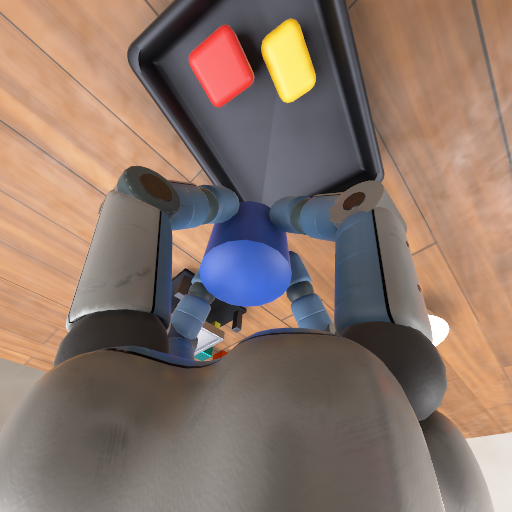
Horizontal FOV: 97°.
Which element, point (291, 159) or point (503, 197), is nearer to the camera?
point (291, 159)

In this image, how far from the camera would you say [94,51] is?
0.255 metres

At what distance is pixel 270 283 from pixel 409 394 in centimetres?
8.8

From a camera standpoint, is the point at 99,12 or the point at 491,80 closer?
the point at 99,12

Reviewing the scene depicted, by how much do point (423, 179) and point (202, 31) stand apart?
1.128 ft

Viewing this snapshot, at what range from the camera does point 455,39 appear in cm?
24.2

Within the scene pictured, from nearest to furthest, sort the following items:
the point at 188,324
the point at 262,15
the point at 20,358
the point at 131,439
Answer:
1. the point at 131,439
2. the point at 188,324
3. the point at 262,15
4. the point at 20,358

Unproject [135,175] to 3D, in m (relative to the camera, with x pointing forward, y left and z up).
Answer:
(0.076, 0.041, 0.027)

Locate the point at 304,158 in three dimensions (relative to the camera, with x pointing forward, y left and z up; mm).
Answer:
(311, -67, 134)

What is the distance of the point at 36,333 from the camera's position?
0.631 meters

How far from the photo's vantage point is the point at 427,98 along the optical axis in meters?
0.275

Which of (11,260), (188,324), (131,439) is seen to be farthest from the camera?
(11,260)

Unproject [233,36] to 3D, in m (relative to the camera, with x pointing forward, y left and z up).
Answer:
(0.202, 0.020, 0.197)

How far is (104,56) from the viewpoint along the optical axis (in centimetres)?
25.8

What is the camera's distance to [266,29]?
9.15 inches

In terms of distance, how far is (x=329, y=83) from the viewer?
0.259 m

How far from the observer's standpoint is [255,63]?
0.249m

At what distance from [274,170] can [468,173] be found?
11.21 inches

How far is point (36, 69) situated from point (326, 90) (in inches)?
13.49

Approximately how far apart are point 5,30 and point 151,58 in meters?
0.165

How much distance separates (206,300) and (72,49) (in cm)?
33.1

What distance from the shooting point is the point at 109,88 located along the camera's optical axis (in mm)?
276
